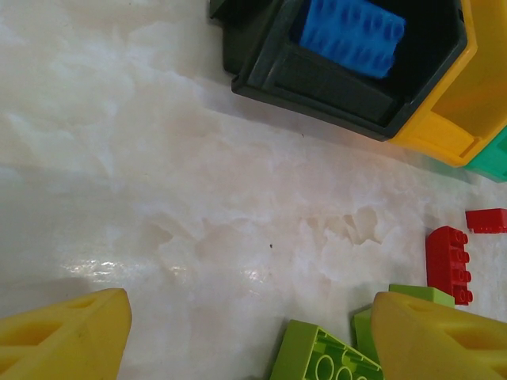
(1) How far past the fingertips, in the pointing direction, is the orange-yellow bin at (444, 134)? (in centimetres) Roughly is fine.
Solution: 16
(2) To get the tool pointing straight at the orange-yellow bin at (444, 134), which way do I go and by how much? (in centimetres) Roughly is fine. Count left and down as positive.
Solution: -14, -1
